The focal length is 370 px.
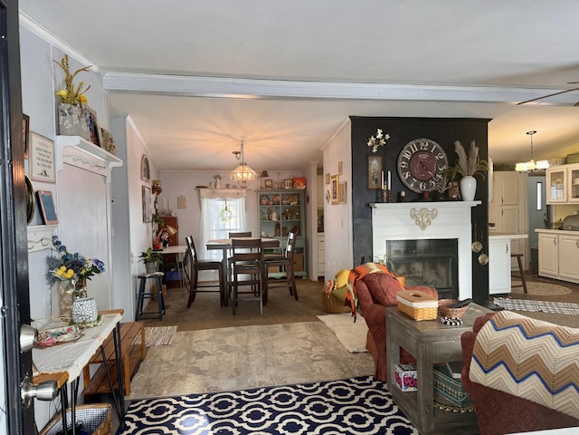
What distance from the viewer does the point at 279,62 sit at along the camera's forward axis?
3080 millimetres

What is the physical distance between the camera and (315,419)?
2324mm

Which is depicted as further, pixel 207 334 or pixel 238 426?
pixel 207 334

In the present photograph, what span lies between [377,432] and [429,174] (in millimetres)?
3518

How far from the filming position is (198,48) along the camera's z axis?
9.14ft

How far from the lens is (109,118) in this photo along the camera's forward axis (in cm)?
417

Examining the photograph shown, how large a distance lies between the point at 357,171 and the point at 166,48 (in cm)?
274

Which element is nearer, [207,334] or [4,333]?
[4,333]

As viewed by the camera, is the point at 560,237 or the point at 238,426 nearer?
the point at 238,426

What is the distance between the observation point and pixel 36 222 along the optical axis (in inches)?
81.0

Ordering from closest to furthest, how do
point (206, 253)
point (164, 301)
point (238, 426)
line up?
1. point (238, 426)
2. point (164, 301)
3. point (206, 253)

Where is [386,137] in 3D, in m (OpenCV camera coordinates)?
(1.24, -1.02, 4.75)

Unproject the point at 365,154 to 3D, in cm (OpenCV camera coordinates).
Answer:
(97, -80, 474)

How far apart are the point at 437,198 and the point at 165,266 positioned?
4439 mm

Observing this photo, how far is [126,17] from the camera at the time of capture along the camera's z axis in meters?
2.31

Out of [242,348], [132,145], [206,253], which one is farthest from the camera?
[206,253]

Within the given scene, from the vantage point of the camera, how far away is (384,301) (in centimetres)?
273

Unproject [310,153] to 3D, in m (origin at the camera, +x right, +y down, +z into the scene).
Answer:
(0.38, -1.13, 6.57)

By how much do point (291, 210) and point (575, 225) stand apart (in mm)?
5078

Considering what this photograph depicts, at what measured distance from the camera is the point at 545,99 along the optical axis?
4.06 m

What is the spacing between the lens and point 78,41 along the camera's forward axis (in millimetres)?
2576

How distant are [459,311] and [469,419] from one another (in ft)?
1.89

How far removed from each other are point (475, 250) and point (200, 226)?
5.12 m
